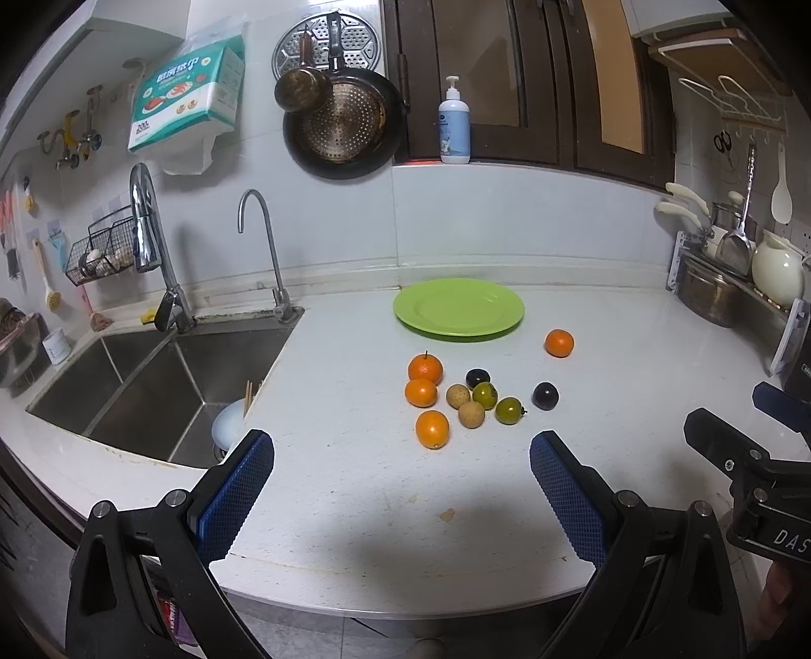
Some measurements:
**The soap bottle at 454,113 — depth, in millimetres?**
452 mm

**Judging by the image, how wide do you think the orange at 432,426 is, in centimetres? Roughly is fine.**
3 cm

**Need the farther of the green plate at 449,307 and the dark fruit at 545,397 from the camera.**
the green plate

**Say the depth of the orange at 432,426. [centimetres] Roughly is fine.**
28 cm

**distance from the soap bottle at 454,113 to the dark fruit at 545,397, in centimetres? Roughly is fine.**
50 cm

